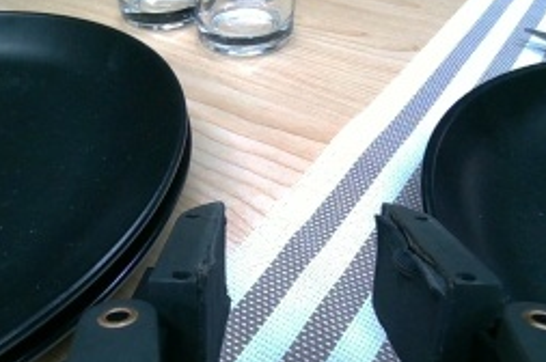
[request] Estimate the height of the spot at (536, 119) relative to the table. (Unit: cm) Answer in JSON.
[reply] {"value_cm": 1.5}
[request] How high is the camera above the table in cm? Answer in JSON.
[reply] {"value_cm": 13.0}
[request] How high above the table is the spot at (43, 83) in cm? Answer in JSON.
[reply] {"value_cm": 2.1}
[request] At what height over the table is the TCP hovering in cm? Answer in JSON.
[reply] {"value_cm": 4.3}
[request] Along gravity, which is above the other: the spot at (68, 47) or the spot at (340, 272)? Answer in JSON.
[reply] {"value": "spot at (68, 47)"}
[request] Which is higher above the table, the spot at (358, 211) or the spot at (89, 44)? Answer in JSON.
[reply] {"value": "spot at (89, 44)"}
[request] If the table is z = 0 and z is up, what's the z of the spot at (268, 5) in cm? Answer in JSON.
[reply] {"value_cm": 2.8}
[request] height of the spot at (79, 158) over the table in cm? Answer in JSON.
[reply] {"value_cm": 1.9}
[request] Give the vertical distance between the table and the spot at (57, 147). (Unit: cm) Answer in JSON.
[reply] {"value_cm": 1.8}
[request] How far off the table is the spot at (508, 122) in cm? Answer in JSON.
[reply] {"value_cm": 1.7}
